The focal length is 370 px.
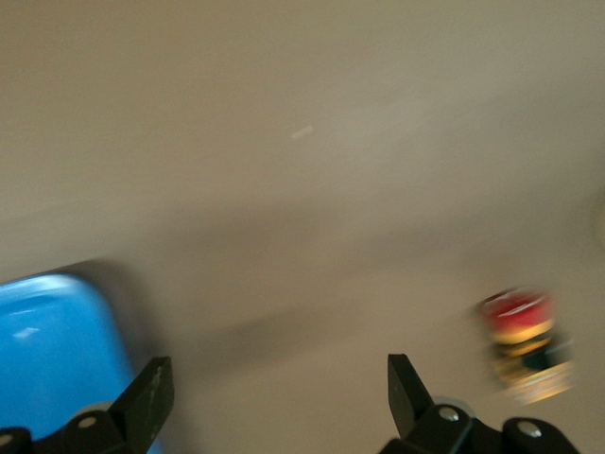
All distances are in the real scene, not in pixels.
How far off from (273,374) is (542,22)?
13.19 inches

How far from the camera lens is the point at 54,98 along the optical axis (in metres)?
0.261

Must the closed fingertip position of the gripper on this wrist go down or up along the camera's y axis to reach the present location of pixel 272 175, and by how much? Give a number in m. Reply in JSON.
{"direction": "up", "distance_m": 0.099}

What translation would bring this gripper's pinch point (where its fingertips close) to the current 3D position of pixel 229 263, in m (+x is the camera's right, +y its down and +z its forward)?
(-0.047, -0.033, 0.116)

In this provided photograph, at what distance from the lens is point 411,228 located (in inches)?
11.08

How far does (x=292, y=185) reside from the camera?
274 mm

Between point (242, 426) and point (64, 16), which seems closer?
point (64, 16)

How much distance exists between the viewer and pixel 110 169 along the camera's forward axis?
268mm

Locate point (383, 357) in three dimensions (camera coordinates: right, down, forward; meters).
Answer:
(0.063, 0.104, 0.294)

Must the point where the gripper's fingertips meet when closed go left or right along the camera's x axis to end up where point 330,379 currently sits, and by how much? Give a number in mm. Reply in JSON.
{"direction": "right", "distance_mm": 32}

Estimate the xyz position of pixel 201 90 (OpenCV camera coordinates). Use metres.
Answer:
(-0.074, -0.100, 0.263)

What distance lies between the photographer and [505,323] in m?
0.274

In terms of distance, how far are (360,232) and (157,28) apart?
208mm

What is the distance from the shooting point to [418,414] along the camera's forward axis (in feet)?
0.369

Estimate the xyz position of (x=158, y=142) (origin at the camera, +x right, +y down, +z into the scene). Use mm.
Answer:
(-107, -63, 267)

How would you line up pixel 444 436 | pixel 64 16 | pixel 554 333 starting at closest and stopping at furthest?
1. pixel 444 436
2. pixel 64 16
3. pixel 554 333

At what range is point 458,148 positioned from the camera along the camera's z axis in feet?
0.904

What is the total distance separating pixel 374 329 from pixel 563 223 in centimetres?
17.1

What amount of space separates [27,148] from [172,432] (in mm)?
247

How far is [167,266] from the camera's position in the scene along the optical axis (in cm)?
27.9

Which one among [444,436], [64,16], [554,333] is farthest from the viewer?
[554,333]

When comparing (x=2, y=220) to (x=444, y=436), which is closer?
(x=444, y=436)

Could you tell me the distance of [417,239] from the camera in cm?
28.3

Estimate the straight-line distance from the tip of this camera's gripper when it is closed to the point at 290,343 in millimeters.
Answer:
130

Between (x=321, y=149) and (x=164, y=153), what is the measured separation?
0.381 ft

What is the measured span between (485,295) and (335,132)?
17.5 cm

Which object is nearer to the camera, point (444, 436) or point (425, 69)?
point (444, 436)
